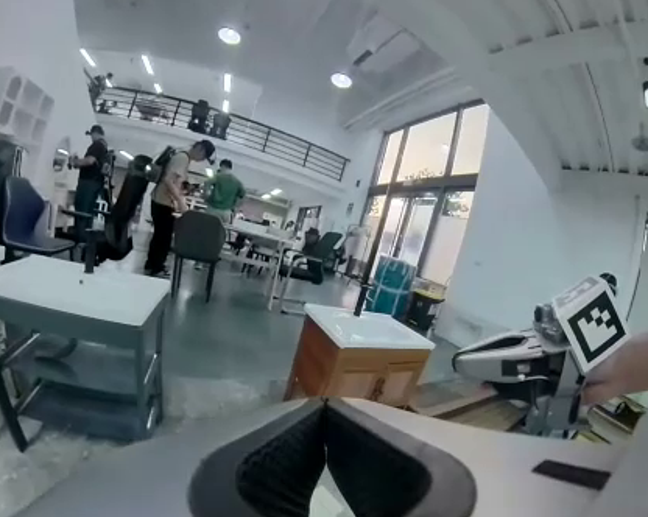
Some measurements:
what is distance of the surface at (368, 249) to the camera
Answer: about 18.7 feet
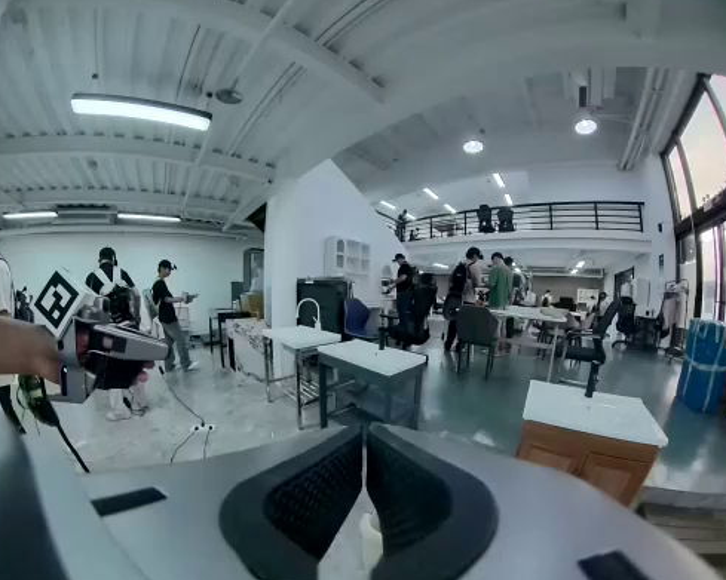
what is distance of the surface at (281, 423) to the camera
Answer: about 5.8 feet
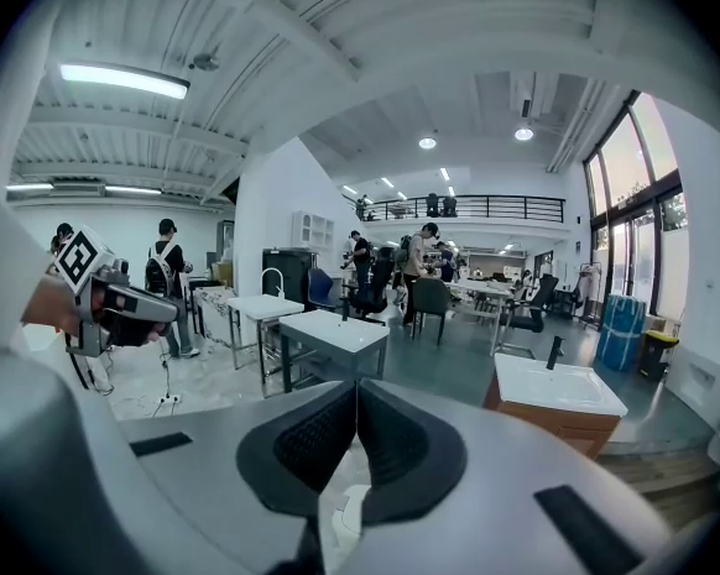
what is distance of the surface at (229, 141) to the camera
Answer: about 6.0 feet
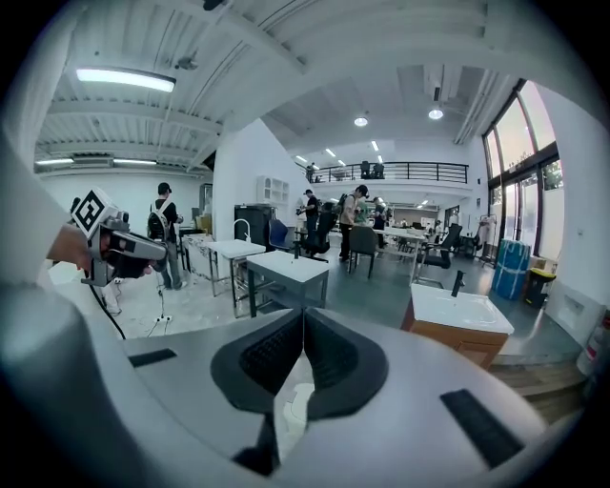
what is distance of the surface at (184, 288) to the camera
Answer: about 6.1 feet
